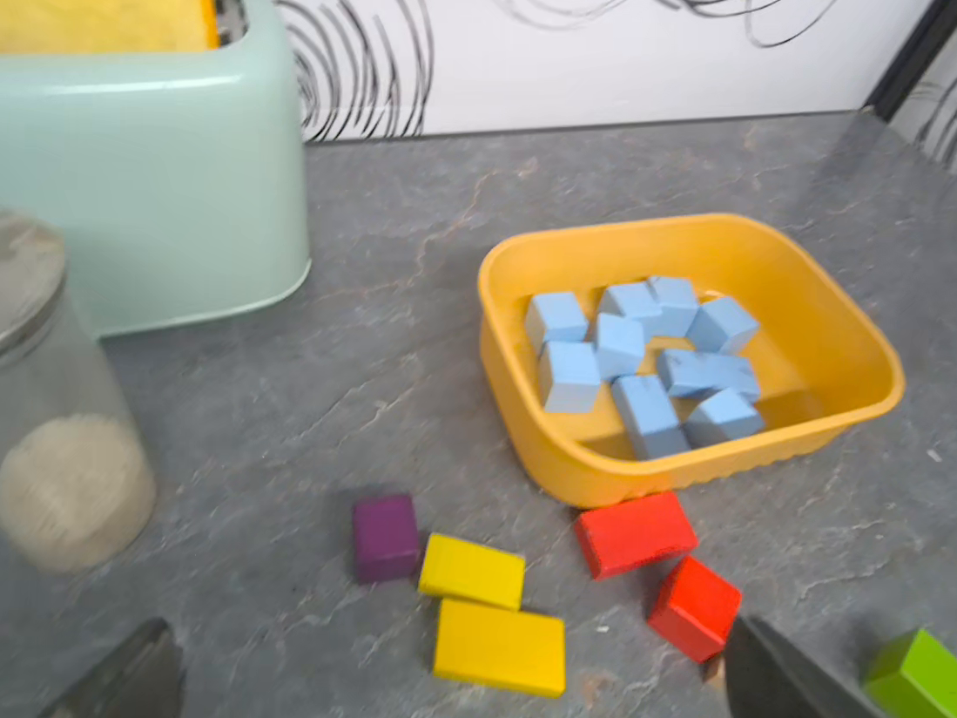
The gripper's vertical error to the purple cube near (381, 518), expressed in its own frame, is 0.129 m down.
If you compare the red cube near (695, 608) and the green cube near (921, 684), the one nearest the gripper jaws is the red cube.
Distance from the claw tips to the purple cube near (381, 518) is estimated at 0.197 m.
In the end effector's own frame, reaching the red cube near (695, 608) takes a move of 0.117 m right, 0.160 m down and 0.123 m forward.
